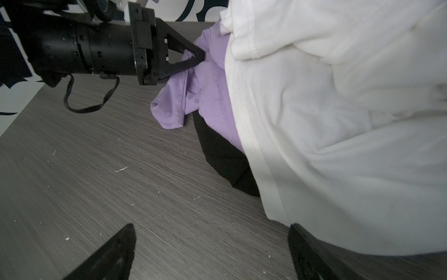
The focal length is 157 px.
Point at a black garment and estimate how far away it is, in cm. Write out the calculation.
Pixel: (222, 155)
Endpoints: (214, 168), (234, 146)
Apparent size = √((234 - 214)² + (168 - 146)²) = 30 px
True size ≈ 3.6 cm
Distance from the camera = focal length × true size / apparent size = 157 × 3.6 / 30 = 18.8 cm
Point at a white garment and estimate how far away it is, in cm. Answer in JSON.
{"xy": [338, 120], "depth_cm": 11.6}
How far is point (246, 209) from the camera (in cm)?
17.8
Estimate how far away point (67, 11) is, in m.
0.156
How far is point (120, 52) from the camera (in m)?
0.176
